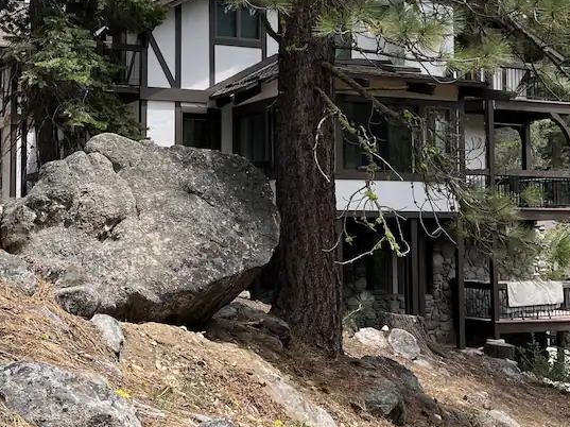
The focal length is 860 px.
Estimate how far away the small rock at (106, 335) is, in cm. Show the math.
Opposite edges: (93, 315), (119, 358)
True size ≈ 34.0 cm
Size in the image = √((119 − 93)² + (358 − 315)²) = 50 px
Distance = focal length × true size / size in the image = 860 × 34.0 / 50 = 584.8 cm
